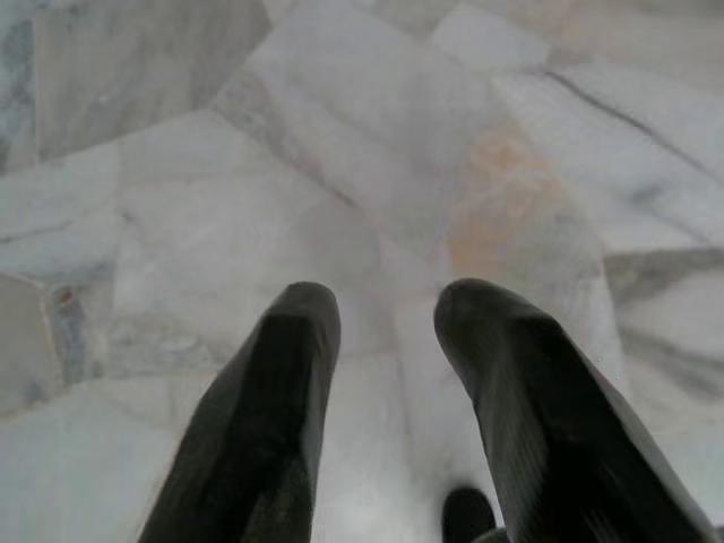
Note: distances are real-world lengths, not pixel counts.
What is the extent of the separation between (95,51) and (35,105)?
15.2 centimetres

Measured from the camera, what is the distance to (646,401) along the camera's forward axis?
2.088ft

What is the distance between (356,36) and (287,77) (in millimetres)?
155

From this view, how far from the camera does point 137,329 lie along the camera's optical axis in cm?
72.6

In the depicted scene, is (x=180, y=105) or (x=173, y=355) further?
(x=180, y=105)

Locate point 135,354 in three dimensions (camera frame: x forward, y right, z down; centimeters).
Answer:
(71.2, -36.4, 12.4)

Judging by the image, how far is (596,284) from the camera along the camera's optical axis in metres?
0.679

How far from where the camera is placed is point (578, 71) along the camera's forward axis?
81.1 cm

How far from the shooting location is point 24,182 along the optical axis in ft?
2.724

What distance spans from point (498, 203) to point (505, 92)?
0.744 ft

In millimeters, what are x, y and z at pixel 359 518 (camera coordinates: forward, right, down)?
(620, -11, 330)

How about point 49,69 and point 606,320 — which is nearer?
point 606,320

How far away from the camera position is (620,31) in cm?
83.2

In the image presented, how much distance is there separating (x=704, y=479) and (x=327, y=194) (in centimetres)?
67.9

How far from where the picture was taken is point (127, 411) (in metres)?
0.688

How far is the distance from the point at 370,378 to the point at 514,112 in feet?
1.686

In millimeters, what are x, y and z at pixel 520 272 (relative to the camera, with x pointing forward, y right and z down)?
(692, 232, -5)

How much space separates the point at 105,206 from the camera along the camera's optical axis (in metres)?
0.812

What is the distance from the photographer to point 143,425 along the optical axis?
0.680m

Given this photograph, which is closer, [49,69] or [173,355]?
[173,355]
